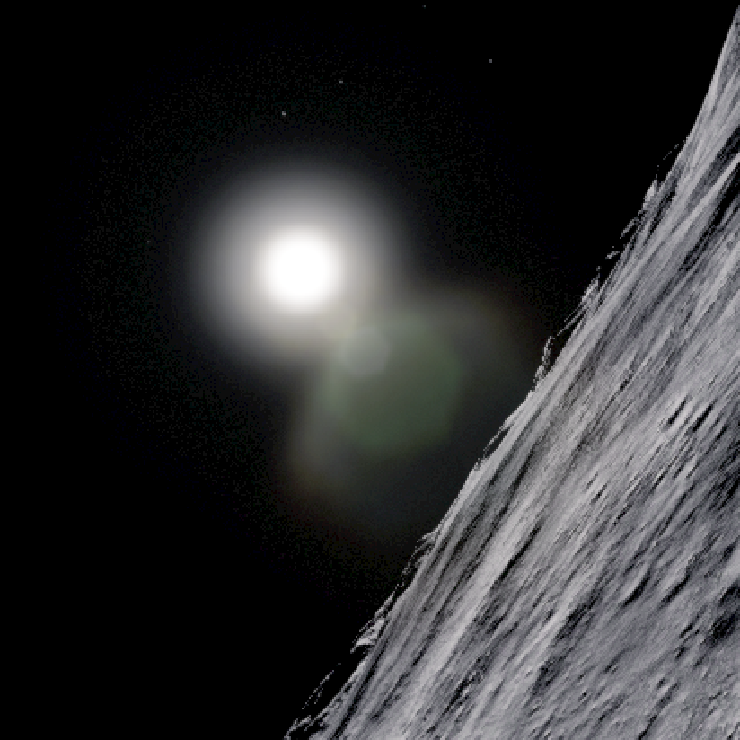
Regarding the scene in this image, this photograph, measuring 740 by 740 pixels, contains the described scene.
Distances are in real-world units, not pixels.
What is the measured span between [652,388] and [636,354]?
32.8 ft

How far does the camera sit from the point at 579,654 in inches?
622

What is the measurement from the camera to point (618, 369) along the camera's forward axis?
128ft

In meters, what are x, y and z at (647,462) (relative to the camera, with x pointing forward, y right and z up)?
(20.86, 9.73, -3.15)

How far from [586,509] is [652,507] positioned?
839 centimetres

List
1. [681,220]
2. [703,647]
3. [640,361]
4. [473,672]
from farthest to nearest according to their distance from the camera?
1. [681,220]
2. [640,361]
3. [473,672]
4. [703,647]

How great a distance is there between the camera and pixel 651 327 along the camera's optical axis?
36.8m

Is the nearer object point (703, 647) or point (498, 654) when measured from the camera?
point (703, 647)

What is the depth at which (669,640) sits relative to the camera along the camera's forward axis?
38.5ft

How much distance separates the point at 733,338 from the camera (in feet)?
64.1

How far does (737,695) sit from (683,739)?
3.95 ft

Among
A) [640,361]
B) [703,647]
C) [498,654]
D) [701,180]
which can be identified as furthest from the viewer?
[701,180]

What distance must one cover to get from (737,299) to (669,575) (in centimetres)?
1309

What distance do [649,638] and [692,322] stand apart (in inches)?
728

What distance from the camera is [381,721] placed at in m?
46.5

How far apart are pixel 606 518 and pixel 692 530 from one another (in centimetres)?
811

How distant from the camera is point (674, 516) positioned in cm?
1544

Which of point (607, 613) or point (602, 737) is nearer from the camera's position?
point (602, 737)

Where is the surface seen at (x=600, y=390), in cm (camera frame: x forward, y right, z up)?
(4094, 1606, -126)

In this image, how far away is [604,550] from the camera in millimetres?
19516

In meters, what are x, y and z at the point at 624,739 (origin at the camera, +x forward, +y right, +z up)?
(11.04, 4.57, -6.61)

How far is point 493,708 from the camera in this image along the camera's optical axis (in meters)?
20.4

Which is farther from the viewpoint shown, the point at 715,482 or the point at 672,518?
the point at 672,518
